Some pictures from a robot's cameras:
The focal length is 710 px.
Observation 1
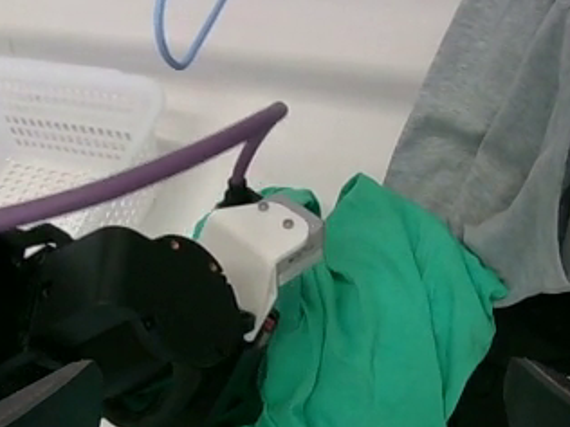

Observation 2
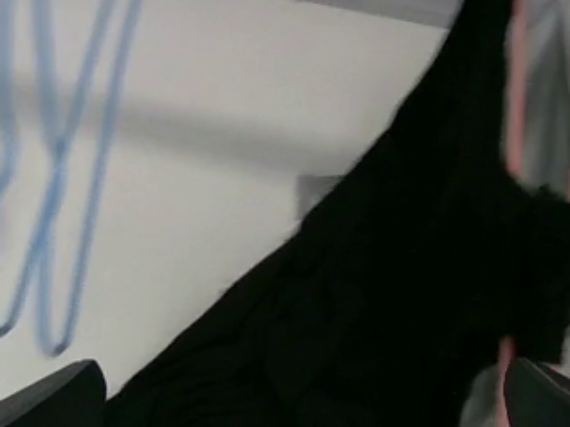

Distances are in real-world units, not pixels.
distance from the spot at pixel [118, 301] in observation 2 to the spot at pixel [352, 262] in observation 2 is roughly 20 cm
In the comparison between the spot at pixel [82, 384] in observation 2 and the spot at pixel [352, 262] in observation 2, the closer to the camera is the spot at pixel [82, 384] in observation 2.
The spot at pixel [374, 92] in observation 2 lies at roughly 70 cm from the camera.
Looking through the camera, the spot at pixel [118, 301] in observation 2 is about 59 cm away.
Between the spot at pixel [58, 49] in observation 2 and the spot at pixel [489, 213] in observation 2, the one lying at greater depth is the spot at pixel [58, 49] in observation 2.
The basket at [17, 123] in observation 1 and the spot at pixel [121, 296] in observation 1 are 52 cm apart.
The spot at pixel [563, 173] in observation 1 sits 36 cm from the camera.
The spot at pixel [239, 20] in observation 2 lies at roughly 74 cm from the camera.
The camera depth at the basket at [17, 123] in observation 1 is 72 cm.
